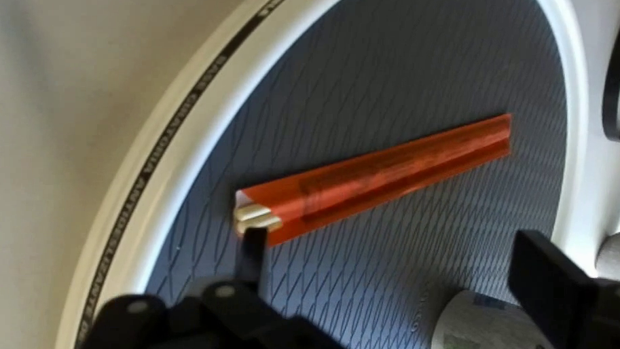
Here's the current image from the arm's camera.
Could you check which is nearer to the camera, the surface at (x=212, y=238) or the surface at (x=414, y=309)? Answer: Pretty sure it's the surface at (x=212, y=238).
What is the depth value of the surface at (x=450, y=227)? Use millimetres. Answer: It's 329 mm away.
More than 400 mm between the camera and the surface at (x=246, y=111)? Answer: no
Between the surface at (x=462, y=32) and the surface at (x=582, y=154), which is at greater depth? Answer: The surface at (x=582, y=154) is the more distant one.
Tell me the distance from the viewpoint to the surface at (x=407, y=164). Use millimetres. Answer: Its depth is about 266 mm.
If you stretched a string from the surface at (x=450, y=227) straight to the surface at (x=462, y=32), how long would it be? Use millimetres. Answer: Somewhere around 124 mm.
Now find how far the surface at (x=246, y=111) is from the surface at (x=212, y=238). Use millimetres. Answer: About 50 mm, straight-line.
